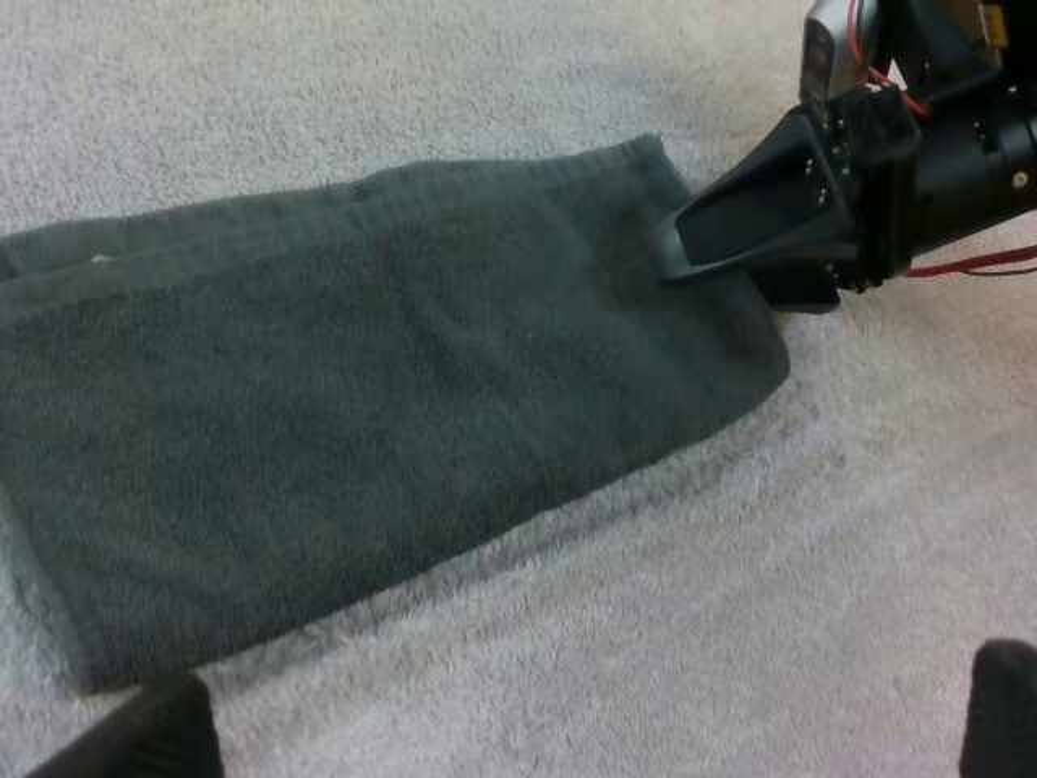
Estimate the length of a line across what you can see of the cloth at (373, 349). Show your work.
Physical size ≈ 13.6 cm
Opposite edges: (326, 188), (436, 563)
Size in the image = √((436 - 326)² + (563 - 188)²) = 391 px
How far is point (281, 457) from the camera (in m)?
0.30
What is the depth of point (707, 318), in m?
0.40
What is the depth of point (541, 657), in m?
0.32
